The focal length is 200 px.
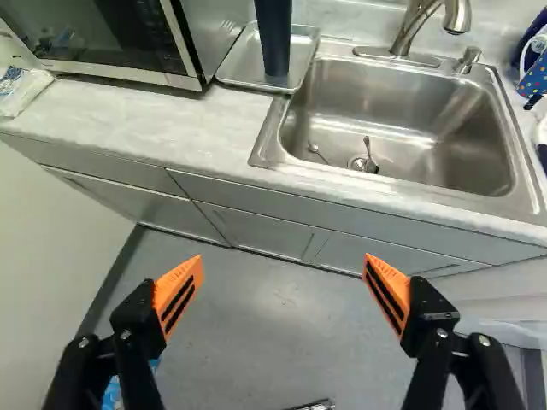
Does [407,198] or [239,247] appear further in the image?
[239,247]

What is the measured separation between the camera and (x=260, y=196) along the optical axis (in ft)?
1.673

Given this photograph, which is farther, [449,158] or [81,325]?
[81,325]

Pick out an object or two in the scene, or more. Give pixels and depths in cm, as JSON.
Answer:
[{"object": "microwave", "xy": [202, 38], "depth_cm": 45.9}, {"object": "bench", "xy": [154, 115], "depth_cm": 52.0}, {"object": "cup", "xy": [275, 38], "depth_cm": 49.8}, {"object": "metal tray", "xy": [242, 63], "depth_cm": 61.2}, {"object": "faucet", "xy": [416, 25], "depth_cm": 50.5}, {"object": "sink", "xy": [266, 154], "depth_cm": 46.8}]

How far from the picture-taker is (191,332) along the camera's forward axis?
3.557ft

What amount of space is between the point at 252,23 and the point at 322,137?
1.430ft

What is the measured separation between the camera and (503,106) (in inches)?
21.06

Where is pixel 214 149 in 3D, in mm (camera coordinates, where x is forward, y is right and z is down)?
(477, -156, -150)

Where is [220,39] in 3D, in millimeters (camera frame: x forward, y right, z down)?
(527, -160, -453)

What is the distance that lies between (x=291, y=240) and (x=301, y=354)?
2.180 feet

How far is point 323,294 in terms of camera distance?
1164 mm

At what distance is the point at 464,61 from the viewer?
1.878 ft

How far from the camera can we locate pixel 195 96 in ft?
1.816

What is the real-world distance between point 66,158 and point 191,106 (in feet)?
1.374

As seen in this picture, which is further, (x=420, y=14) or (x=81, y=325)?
(x=81, y=325)

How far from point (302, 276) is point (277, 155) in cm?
90.5

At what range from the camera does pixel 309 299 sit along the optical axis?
1.153m

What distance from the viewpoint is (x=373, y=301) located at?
1147mm
